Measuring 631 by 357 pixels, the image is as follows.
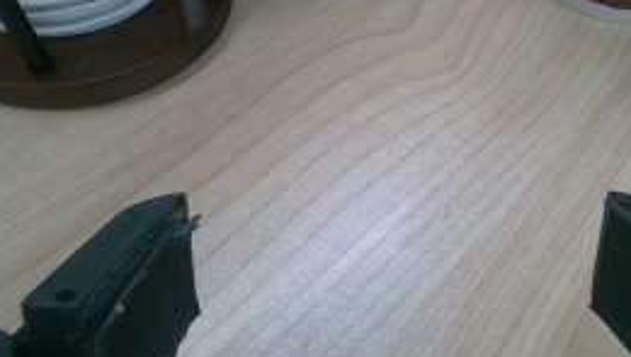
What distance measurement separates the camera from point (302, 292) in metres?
0.141

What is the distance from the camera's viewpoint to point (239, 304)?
0.456 feet

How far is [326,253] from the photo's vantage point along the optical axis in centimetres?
14.8

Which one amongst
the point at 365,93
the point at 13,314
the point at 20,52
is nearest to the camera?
the point at 13,314

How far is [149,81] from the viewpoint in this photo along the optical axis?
0.173 m

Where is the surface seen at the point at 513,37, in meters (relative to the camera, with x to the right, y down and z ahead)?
(0.077, -0.055, 0.204)

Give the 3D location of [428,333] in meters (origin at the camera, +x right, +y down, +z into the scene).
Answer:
(0.030, 0.041, 0.137)

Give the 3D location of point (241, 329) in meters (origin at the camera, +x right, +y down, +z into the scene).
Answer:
(-0.019, 0.039, 0.135)

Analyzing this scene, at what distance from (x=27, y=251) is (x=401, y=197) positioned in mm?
106

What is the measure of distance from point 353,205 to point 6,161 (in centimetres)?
10.4

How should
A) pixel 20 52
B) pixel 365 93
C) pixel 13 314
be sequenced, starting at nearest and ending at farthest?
pixel 13 314 < pixel 20 52 < pixel 365 93

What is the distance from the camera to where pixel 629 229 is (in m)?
0.082

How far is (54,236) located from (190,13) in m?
0.086

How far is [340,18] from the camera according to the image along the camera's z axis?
0.668 ft

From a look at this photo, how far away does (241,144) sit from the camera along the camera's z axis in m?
0.167

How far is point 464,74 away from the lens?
0.627ft

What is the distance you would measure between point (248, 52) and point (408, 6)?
68 mm

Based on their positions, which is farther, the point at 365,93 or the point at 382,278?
the point at 365,93

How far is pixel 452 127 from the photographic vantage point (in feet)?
0.579

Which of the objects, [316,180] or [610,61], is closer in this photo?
[316,180]

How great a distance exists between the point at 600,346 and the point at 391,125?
0.090 metres

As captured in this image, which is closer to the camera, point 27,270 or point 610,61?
point 27,270
